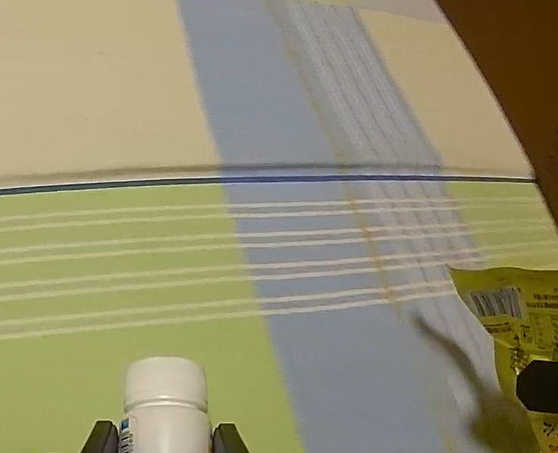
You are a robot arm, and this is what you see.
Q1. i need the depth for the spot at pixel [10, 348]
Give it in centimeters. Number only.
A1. 20

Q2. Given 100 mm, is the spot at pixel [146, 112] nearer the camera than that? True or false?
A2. False.

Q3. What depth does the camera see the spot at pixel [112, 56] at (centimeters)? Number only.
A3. 31

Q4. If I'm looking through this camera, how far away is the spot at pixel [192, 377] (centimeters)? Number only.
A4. 15

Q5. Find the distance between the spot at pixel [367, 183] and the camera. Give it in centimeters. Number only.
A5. 32

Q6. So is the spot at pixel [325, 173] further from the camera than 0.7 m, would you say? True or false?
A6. False.

